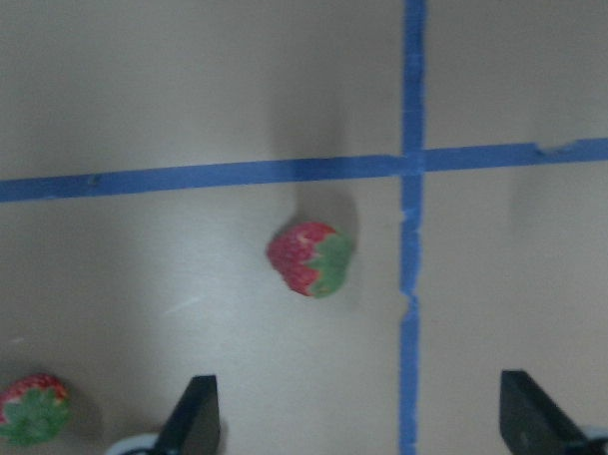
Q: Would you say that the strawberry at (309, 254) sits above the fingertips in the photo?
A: yes
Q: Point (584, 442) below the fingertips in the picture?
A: yes
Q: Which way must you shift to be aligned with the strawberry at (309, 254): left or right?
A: left
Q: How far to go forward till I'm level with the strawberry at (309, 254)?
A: around 3 cm
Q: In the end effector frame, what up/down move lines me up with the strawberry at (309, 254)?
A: up: 4 cm
